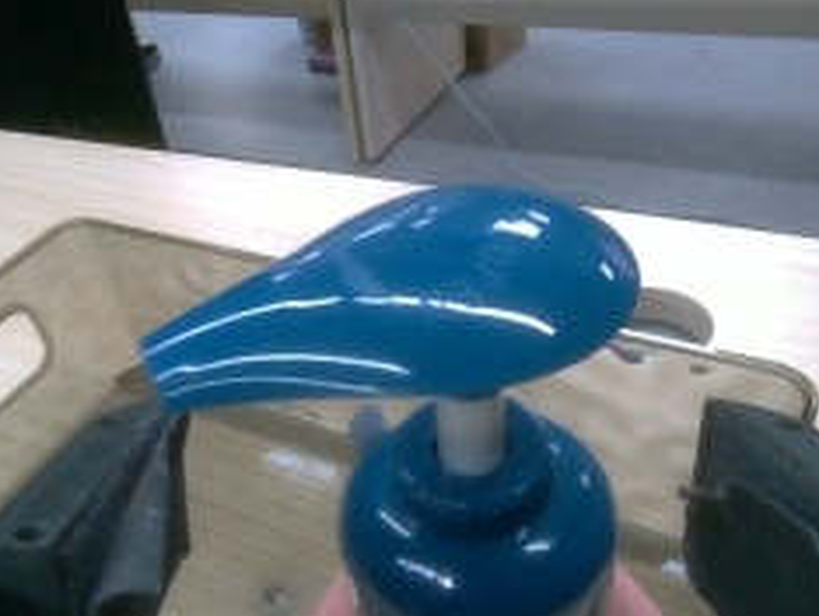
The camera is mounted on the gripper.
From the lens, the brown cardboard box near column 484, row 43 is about 218.6 cm away.
